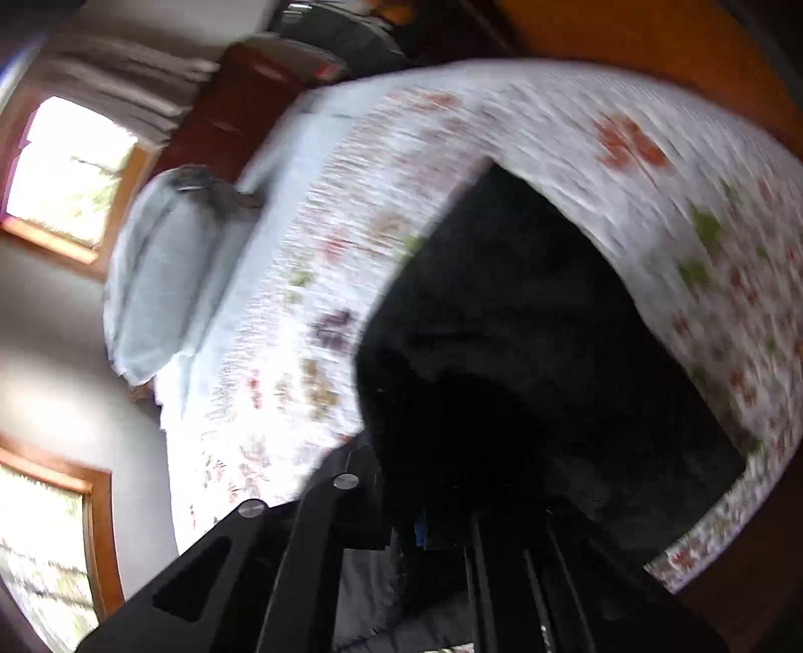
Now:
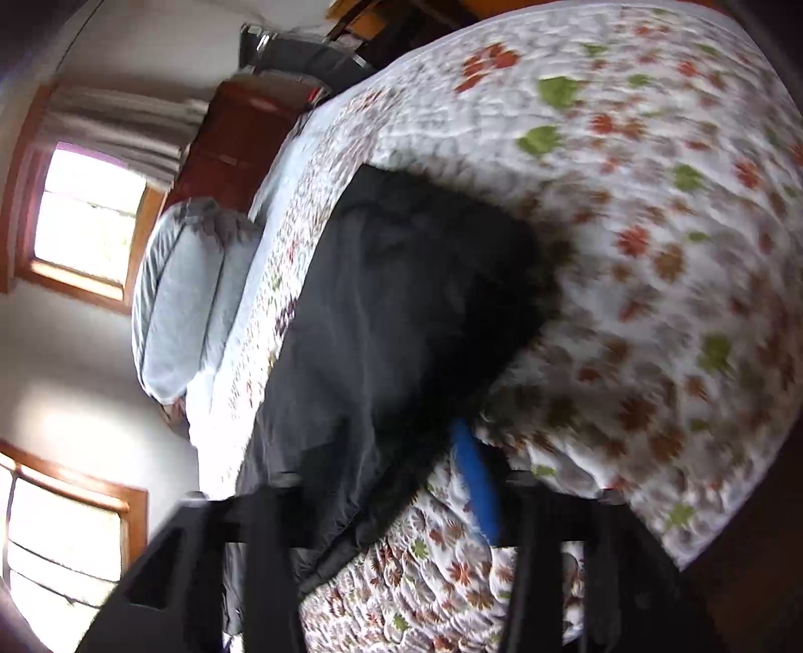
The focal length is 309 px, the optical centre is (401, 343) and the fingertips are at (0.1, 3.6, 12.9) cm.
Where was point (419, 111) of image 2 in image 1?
[551, 160]
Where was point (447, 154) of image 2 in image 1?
[608, 241]
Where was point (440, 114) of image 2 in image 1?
[585, 181]
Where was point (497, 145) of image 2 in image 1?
[662, 263]
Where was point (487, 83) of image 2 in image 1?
[635, 172]
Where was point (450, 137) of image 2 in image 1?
[607, 220]
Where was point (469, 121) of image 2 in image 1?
[626, 211]
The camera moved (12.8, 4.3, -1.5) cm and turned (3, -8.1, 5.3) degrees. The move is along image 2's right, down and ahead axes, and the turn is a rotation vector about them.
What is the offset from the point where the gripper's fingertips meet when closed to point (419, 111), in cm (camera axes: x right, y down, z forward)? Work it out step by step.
Same point in image 1: (551, 160)
Lens distortion: too large to triangulate
Depth ≈ 21.8 cm
Right of the camera ≈ 1.6 cm
Down from the camera ≈ -20.7 cm
From the fingertips = (right, down, depth) − fingertips = (1.6, -20.7, 21.8) − (0.1, 3.6, 12.9) = (1.5, -24.3, 8.9) cm
If I closed now, would that point be between the fingertips? no
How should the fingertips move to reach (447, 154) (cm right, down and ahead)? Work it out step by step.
Same point in image 1: (608, 241)
Lens distortion: too large to triangulate
Depth ≈ 17.2 cm
Right of the camera ≈ 3.0 cm
Down from the camera ≈ -12.3 cm
From the fingertips = (right, down, depth) − fingertips = (3.0, -12.3, 17.2) − (0.1, 3.6, 12.9) = (2.9, -15.9, 4.3) cm
If I closed now, would that point be between the fingertips? no
